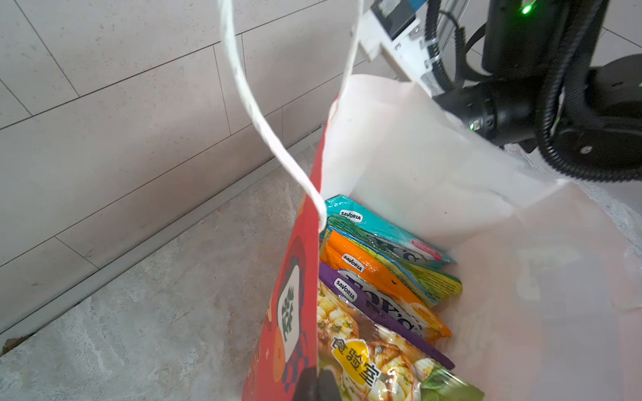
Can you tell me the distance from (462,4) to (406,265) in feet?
2.088

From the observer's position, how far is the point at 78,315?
0.324 m

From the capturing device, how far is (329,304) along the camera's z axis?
233mm

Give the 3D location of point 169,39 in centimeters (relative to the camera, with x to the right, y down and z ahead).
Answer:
(-15.0, -14.9, 28.2)

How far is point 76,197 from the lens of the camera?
0.303 meters

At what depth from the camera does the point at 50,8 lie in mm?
211

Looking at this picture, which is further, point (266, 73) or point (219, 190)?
point (219, 190)

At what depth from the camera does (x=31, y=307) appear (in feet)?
1.074

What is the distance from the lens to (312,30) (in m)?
0.406

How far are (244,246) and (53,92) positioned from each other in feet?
0.804

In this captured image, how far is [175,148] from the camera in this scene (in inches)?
14.21

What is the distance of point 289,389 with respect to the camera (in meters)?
0.105

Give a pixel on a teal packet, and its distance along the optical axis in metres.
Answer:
[385,233], 0.312 metres

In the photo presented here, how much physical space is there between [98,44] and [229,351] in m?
0.315

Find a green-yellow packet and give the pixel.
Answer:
(393,383)

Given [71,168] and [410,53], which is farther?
[71,168]

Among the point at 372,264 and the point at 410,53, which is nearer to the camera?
the point at 410,53

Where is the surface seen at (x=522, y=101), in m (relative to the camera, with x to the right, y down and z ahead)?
(0.165, -0.075, 0.235)

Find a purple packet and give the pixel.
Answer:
(377, 314)

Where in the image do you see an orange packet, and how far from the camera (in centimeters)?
[381, 285], 27.2 centimeters

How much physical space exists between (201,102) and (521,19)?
323 millimetres
